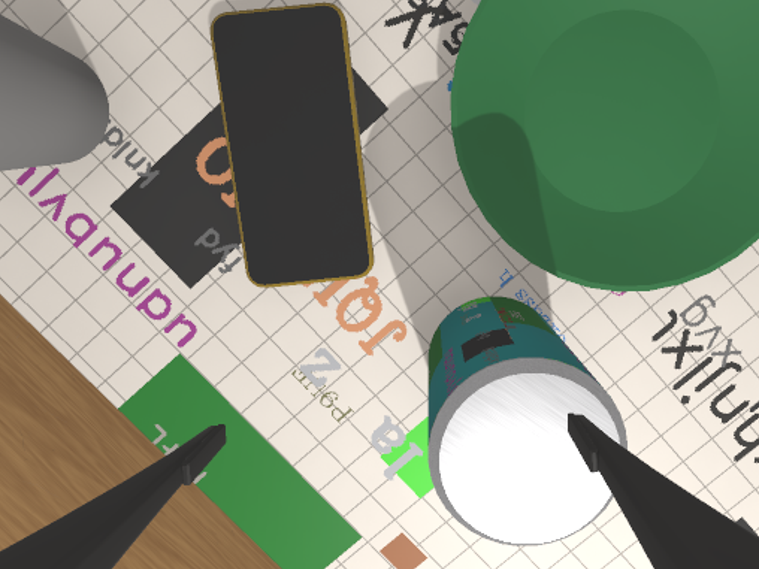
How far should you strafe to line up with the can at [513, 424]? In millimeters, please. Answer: For the can at [513, 424]: 39 millimeters to the right.
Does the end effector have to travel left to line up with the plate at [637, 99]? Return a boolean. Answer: false
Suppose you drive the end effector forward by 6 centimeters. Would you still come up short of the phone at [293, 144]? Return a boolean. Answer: true
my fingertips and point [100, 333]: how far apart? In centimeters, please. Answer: 22.9 centimeters away.
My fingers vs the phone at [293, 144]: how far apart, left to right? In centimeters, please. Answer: Close to 6.4 centimeters to the left.
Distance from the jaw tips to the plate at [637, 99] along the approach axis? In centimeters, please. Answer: 14.2 centimeters or so.
